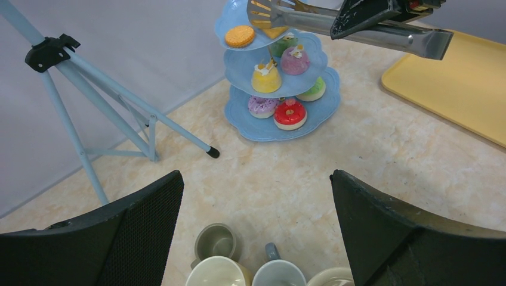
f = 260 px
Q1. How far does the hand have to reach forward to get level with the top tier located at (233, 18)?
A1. 364 mm.

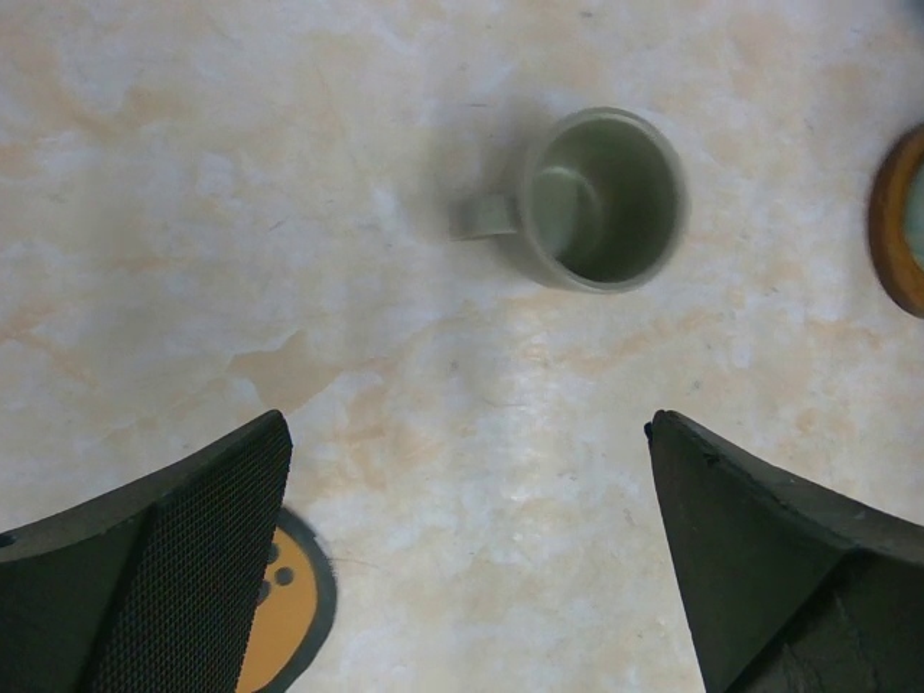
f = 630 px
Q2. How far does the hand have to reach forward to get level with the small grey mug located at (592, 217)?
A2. 136 mm.

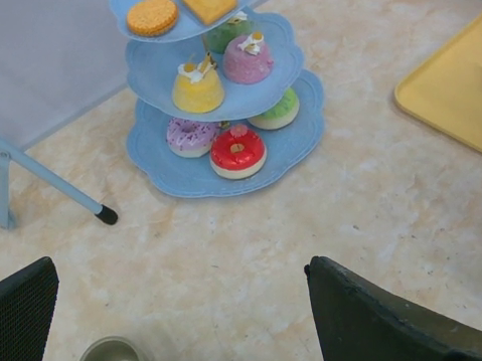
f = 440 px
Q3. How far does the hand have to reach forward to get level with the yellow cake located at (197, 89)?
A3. 302 mm.

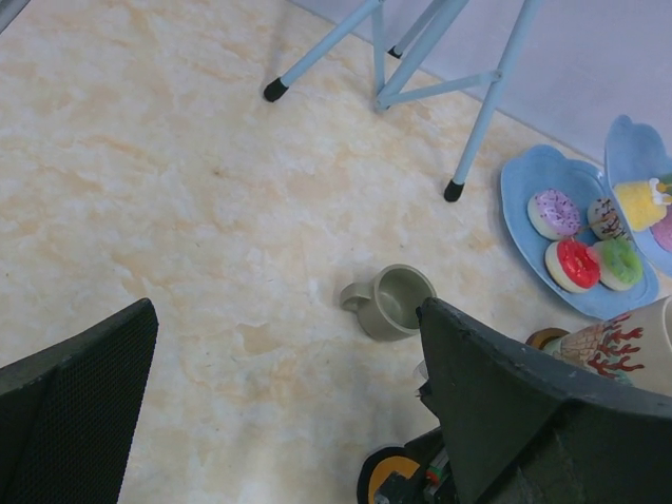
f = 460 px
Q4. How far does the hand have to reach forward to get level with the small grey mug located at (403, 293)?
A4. 175 mm.

